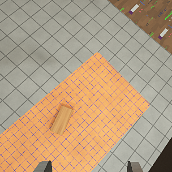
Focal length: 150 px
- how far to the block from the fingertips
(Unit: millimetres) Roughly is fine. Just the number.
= 294
